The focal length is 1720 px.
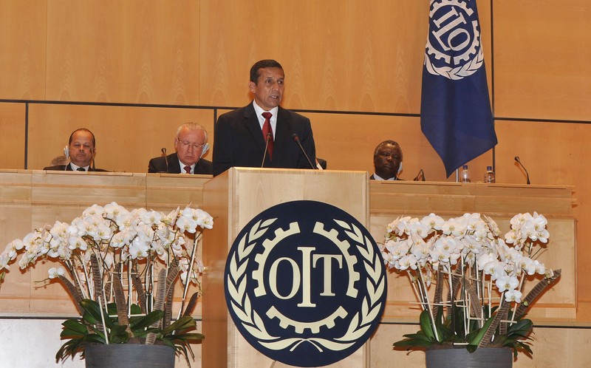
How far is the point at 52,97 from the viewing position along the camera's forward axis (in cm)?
1371

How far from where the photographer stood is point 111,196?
32.9ft

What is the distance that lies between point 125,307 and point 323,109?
846cm

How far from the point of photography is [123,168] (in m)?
13.7

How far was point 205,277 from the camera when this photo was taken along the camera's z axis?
22.0 feet

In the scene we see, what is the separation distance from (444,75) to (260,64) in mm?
5724

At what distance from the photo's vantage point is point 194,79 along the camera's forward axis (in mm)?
14039

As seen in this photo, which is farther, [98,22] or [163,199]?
[98,22]

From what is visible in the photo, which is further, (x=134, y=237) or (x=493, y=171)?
(x=493, y=171)

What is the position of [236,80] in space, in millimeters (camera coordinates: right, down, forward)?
(-482, -852, 14141)

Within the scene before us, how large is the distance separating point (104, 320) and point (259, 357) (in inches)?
25.7

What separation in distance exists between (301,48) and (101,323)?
8.55 metres

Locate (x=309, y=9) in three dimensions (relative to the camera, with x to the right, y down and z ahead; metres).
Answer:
(0.12, -1.47, 14.47)

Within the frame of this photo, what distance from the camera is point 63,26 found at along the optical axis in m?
13.8

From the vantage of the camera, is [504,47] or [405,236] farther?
[504,47]

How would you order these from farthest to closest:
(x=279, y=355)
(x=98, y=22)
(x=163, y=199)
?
(x=98, y=22) → (x=163, y=199) → (x=279, y=355)

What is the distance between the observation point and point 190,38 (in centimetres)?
1408

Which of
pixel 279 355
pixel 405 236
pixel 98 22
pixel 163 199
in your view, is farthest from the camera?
pixel 98 22

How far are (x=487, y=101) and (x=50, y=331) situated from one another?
22.6ft

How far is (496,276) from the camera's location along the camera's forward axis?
618cm

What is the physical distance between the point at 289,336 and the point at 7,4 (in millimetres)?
8647

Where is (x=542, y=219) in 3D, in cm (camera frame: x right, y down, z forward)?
(90, 13, 628)

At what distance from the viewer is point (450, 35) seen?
14.0 metres
